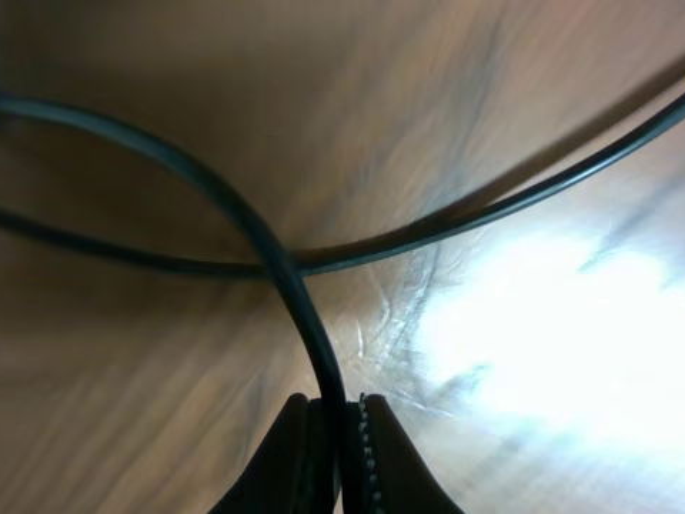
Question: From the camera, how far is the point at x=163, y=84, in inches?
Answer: 4.6 in or so.

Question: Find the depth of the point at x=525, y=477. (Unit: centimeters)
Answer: The point at x=525, y=477 sits about 14.0 cm away.

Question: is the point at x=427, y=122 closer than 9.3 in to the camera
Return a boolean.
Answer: True

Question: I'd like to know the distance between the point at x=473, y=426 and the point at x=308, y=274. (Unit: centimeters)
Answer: Around 6.6 cm.

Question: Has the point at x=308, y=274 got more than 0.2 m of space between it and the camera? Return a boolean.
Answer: False

